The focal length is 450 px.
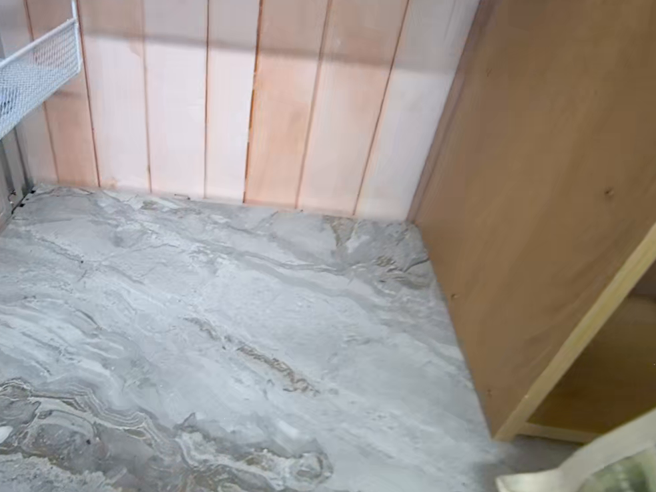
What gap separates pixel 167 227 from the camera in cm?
46.0

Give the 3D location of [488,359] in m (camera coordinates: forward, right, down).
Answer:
(0.366, 0.112, 0.079)

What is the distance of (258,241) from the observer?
47.1 cm

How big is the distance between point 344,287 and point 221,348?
139mm

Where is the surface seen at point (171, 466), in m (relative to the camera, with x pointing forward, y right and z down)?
(0.270, -0.101, 0.134)

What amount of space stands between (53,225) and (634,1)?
0.473 meters

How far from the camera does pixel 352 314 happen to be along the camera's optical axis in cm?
41.7

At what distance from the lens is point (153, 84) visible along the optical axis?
0.474 m

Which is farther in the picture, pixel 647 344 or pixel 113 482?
pixel 647 344

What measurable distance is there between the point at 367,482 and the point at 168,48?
0.421 metres

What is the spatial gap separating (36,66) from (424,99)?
384 mm

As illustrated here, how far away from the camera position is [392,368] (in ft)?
1.236

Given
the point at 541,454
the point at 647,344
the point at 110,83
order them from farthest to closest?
the point at 110,83
the point at 647,344
the point at 541,454

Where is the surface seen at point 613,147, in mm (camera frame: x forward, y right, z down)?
(275, 140, -46)

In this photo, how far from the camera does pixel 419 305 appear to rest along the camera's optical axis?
0.443 metres

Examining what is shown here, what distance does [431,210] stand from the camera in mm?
514

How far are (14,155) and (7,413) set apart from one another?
31.0 cm

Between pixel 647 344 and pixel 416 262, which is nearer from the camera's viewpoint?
pixel 647 344

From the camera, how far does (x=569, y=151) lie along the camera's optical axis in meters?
0.308

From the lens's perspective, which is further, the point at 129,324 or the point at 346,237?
the point at 346,237

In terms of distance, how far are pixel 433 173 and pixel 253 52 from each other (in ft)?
0.739

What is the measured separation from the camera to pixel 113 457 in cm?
26.4

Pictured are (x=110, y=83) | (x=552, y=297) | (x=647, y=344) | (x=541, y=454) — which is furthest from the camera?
(x=110, y=83)
